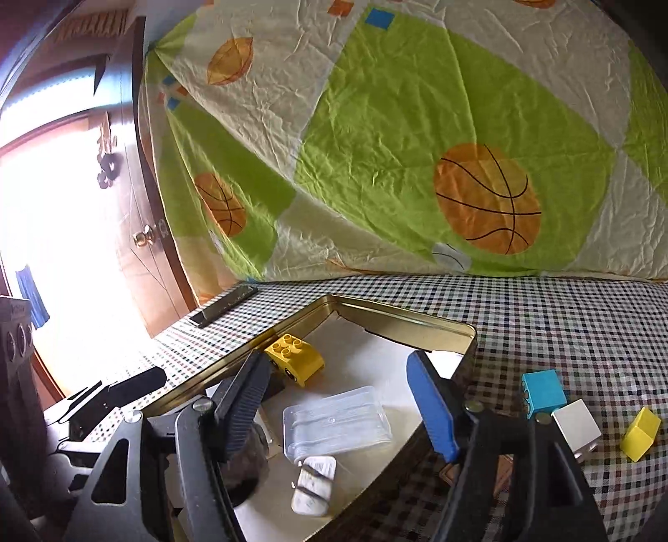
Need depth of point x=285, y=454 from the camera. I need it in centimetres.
16.1cm
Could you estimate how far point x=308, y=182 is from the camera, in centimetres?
41.1cm
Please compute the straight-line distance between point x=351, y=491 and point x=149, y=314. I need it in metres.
1.236m
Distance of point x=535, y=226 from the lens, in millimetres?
270mm
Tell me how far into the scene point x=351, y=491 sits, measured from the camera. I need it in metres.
0.136m
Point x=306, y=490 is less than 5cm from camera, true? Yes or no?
no
